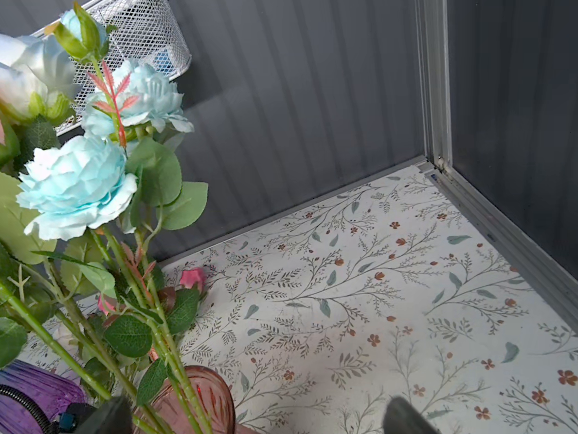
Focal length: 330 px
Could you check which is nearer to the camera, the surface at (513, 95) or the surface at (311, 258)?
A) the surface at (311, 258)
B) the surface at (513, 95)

B

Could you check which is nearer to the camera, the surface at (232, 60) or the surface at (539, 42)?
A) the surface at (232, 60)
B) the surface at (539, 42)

B

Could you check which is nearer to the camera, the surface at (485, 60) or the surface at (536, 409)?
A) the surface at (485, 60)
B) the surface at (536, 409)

B

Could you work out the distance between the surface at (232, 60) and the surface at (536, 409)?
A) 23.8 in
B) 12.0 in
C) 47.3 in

A

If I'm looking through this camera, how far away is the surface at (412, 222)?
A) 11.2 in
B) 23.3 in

B

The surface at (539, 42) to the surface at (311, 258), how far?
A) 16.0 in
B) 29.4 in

A

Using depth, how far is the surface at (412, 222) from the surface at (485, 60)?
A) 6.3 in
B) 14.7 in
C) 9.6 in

C

